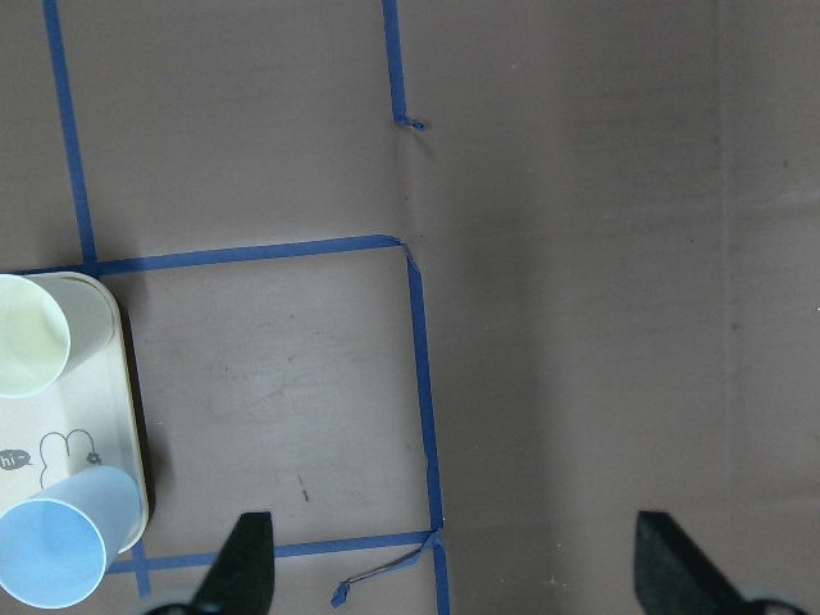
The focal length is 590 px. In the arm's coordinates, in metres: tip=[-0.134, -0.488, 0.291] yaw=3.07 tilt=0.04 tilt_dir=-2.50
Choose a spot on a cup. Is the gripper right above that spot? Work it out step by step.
Cup: at (64, 534)
Where the gripper would land: (420, 351)
Gap right in the picture ≈ -0.268 m
Gap up in the picture ≈ -0.129 m
Picture right, in the arm's axes = (cos(yaw), sin(yaw)) = (cos(3.07), sin(3.07)) = (-0.997, 0.072)
Picture up, in the arm's axes = (-sin(yaw), cos(yaw)) = (-0.072, -0.997)
Move = gap right × picture right + gap up × picture up = -0.268 × (-0.997, 0.072) + (-0.129) × (-0.072, -0.997) = (0.276, 0.109) m
Target = tip + move = (-0.134, -0.488) + (0.276, 0.109) = (0.142, -0.379) m
Length of the move = √(0.276² + 0.109²) = 0.297 m
Lined up (within 0.02 m)? 0.297 ≥ 0.02, so no
